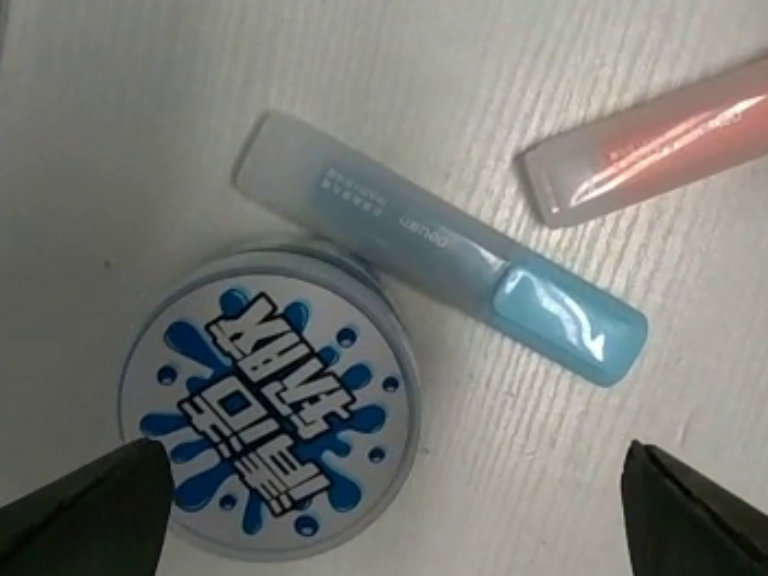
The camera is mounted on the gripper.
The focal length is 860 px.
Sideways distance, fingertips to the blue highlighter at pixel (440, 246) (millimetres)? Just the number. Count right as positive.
9
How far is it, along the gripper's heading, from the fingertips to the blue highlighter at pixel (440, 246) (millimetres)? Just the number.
86
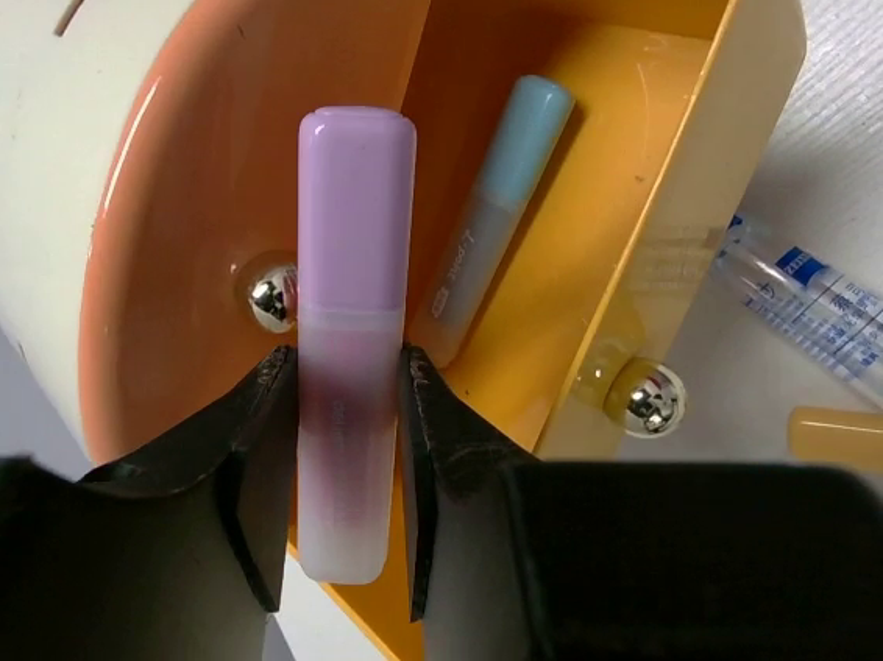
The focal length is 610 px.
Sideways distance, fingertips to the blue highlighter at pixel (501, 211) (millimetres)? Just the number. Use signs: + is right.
52
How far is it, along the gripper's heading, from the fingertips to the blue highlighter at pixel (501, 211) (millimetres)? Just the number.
84
